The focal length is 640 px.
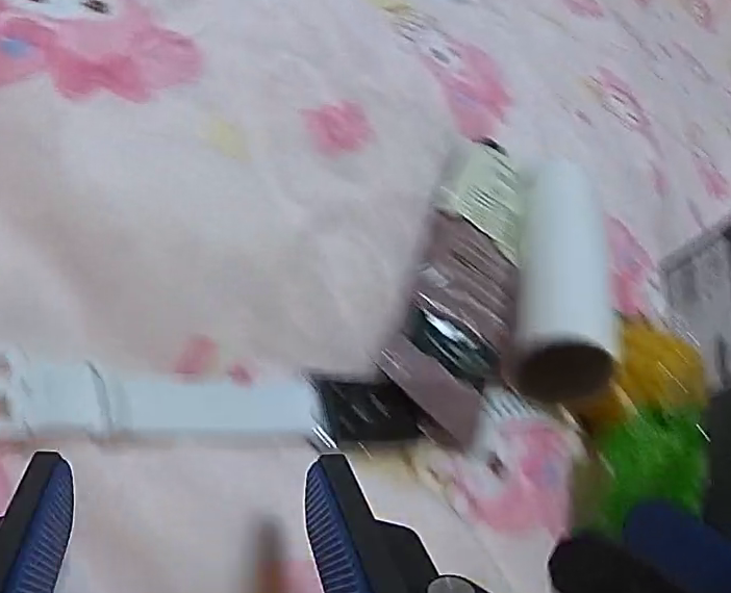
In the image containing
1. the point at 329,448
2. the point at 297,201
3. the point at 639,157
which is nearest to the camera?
the point at 329,448

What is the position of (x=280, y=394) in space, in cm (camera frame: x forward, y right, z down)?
(16.3, -2.1, 2.5)

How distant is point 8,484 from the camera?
110 mm

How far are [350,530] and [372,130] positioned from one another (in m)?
0.17

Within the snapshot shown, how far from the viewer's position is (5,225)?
0.442ft

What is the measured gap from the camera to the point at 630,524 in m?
0.18

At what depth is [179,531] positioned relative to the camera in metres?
0.13

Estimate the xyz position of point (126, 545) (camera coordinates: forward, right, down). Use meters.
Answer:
(0.120, -0.048, 0.053)

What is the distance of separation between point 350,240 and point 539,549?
0.395ft

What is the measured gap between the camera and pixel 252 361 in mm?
162

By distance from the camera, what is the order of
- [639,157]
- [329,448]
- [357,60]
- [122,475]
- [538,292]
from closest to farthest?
[122,475] → [329,448] → [538,292] → [357,60] → [639,157]

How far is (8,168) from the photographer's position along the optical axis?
0.462 ft

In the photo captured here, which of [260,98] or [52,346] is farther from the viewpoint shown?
[260,98]

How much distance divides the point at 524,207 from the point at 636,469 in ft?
0.37

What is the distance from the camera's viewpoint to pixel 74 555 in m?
0.11

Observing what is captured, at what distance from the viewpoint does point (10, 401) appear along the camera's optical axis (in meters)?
0.12

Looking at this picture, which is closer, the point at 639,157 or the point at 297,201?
the point at 297,201

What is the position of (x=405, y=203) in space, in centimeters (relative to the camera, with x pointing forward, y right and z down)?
(23.2, 1.5, -3.3)

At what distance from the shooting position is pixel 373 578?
8.5 cm

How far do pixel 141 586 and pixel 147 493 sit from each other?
0.069 ft

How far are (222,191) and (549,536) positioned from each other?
0.511ft

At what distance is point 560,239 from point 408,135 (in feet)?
0.24

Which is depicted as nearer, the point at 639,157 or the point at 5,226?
the point at 5,226
